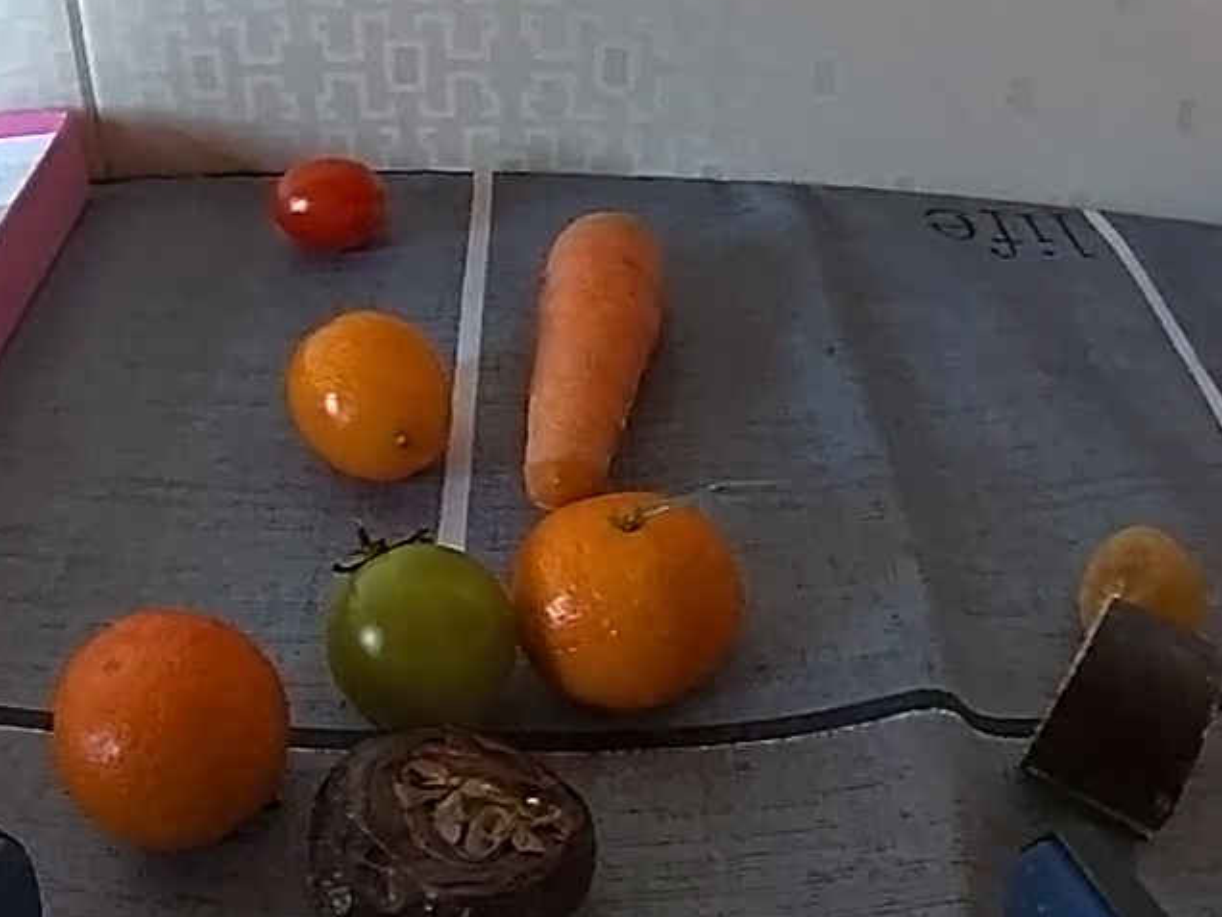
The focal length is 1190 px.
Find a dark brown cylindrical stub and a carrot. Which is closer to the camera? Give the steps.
Dark brown cylindrical stub: pixel (454, 852), depth ≈ 16.4 cm
Carrot: pixel (604, 272), depth ≈ 26.8 cm
Comparison: 16.4 < 26.8
Closer to the camera: dark brown cylindrical stub
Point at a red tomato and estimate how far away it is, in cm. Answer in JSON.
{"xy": [327, 200], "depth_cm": 31.1}
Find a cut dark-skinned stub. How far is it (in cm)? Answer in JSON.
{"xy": [1117, 739], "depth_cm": 17.0}
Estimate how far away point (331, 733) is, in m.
0.205
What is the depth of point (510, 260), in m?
0.319
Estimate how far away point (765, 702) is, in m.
0.207
